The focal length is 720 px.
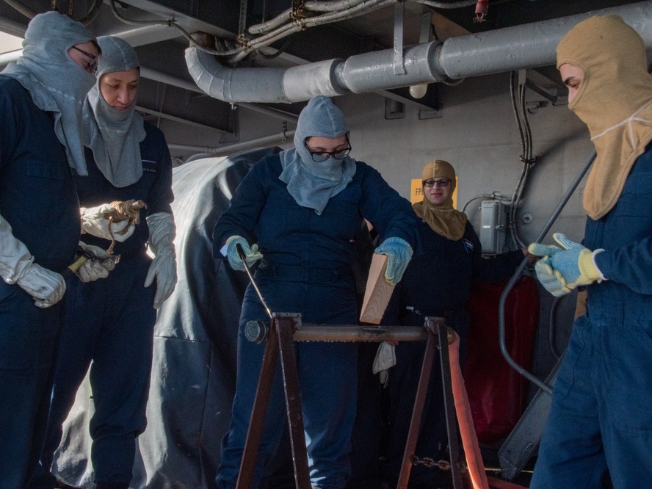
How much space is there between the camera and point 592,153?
2.86 metres

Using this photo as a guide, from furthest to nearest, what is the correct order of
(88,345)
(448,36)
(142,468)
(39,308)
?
(448,36)
(142,468)
(88,345)
(39,308)

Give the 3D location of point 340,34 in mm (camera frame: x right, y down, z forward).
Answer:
(90, -1314, 4510)

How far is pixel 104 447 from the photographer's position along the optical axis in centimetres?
241

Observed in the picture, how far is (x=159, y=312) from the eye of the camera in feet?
10.9

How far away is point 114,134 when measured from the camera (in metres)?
2.47

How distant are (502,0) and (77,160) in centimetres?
252

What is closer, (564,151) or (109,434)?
(109,434)

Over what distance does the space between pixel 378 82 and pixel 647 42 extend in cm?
127

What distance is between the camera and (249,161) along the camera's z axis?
3577mm

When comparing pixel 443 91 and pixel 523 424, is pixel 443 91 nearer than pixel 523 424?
No

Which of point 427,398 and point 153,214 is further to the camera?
point 427,398

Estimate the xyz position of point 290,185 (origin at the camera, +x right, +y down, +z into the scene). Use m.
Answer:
(-0.13, -0.21, 2.55)

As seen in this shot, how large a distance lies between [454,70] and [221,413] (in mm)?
1884

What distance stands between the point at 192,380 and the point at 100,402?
733 mm

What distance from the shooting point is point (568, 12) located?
363 centimetres

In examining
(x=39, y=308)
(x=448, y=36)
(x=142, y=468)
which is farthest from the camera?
(x=448, y=36)

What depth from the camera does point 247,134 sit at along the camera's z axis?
595cm

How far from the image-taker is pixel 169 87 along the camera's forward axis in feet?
18.7

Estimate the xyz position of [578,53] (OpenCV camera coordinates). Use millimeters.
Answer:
(680, -512, 1941)

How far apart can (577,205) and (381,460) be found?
1.78 m

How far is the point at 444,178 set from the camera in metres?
3.75

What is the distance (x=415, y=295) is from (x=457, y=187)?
1.31m
